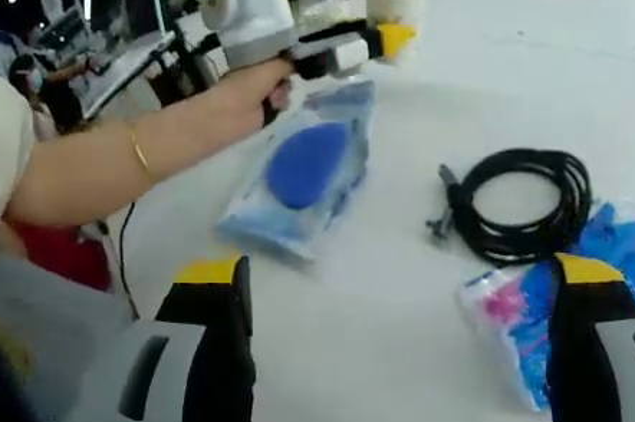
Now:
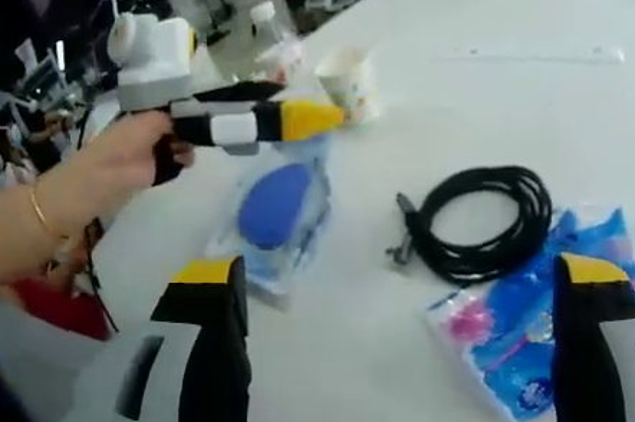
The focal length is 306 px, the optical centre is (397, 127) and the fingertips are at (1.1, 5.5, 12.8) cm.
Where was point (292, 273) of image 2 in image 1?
[321, 237]
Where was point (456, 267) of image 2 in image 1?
[494, 246]
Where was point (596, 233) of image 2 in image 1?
[634, 229]
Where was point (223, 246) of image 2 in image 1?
[248, 201]
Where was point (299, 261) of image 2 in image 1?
[330, 225]
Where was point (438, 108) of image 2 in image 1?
[484, 85]
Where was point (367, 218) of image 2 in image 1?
[405, 187]
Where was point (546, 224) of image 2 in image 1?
[585, 214]
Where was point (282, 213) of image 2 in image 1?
[314, 172]
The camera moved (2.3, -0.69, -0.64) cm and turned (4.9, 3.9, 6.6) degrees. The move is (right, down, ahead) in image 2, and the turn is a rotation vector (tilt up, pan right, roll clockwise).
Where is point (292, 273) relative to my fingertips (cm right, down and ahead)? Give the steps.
Match in image 1: (321, 237)
Lens distortion: too large to triangulate
Estimated depth ≈ 21.5 cm
Right of the camera ≈ -8.4 cm
Down from the camera ≈ 11.8 cm
From the fingertips = (right, down, depth) - fingertips = (-8.4, 11.8, 21.5) - (1.1, 5.5, 12.8) = (-9.5, 6.3, 8.7) cm
Would closing now pinch that exact spot? no
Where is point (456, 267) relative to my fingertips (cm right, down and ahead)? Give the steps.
Match in image 1: (494, 246)
Lens distortion: too large to triangulate
Estimated depth ≈ 19.2 cm
Right of the camera ≈ 4.1 cm
Down from the camera ≈ 9.7 cm
From the fingertips = (right, down, depth) - fingertips = (4.1, 9.7, 19.2) - (1.1, 5.5, 12.8) = (3.0, 4.2, 6.4) cm
Would closing now pinch that exact spot? no
